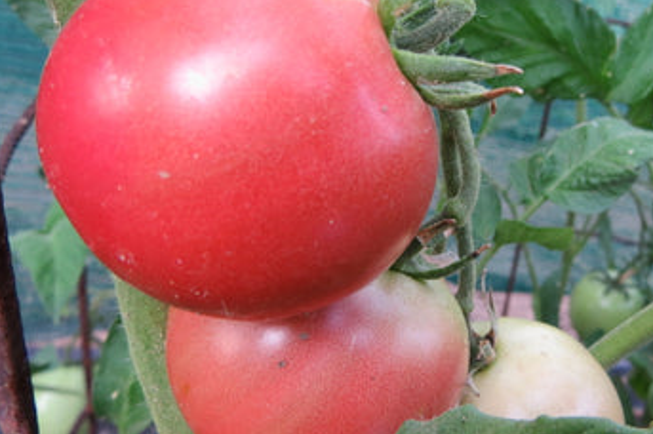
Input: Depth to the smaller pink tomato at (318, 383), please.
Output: 22.1 cm.
